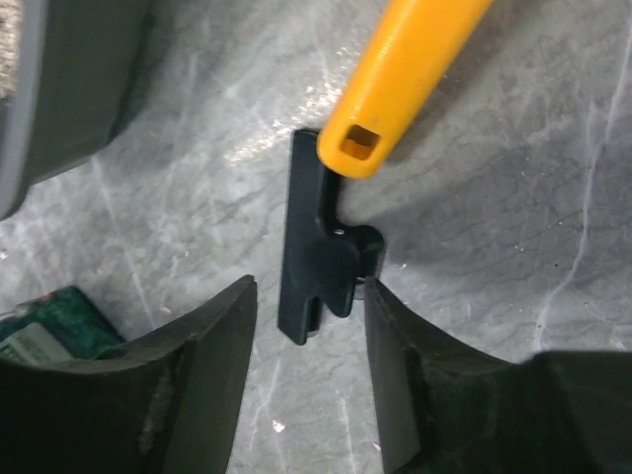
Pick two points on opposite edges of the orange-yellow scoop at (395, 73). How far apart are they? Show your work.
Actual size ≈ 2.2 cm
Edges: (363, 52), (428, 96)
Apparent size = √((428 - 363)² + (96 - 52)²) = 78 px
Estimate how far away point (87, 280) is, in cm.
25.9
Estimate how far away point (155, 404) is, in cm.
6.1
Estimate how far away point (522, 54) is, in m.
0.118
